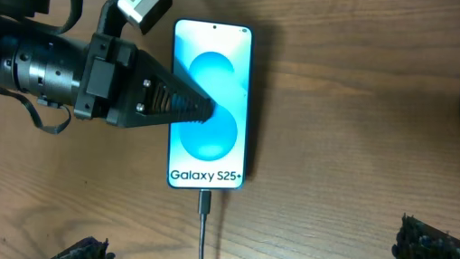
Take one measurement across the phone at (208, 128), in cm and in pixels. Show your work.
Real span ≈ 15.8 cm
Edges: (205, 188), (214, 22)
Span in pixels = √((214 − 205)² + (188 − 22)²) = 166 px
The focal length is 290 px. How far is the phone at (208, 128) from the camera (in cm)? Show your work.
Distance = focal length × real span ÷ span in pixels = 290 × 15.8 ÷ 166 = 27.6 cm
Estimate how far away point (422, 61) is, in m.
0.268
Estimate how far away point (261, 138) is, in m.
0.314
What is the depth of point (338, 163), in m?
0.279
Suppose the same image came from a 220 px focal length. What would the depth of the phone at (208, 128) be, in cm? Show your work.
Distance = focal length × real span ÷ span in pixels = 220 × 15.8 ÷ 166 = 20.9 cm
